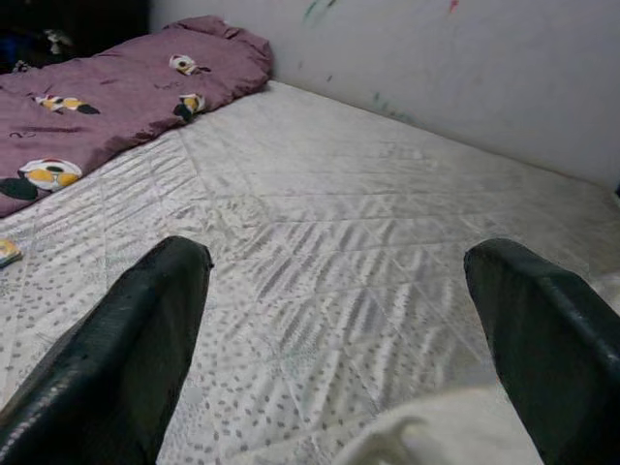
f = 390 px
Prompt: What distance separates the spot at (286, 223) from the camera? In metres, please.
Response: approximately 0.76 metres

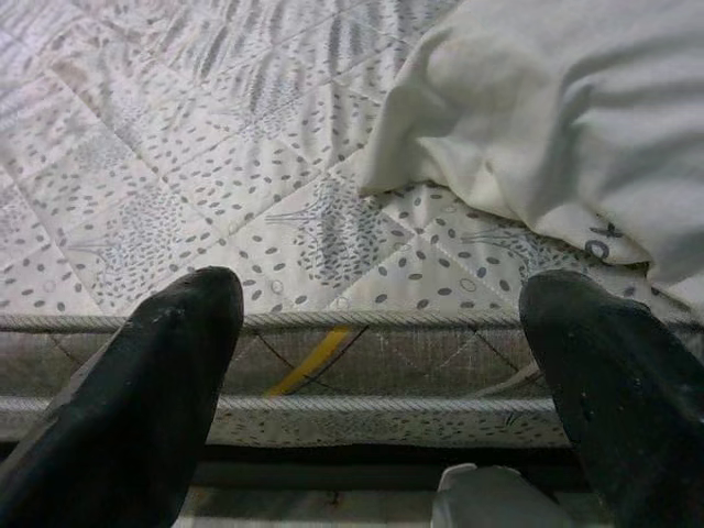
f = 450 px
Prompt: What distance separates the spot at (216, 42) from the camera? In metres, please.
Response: approximately 0.52 metres

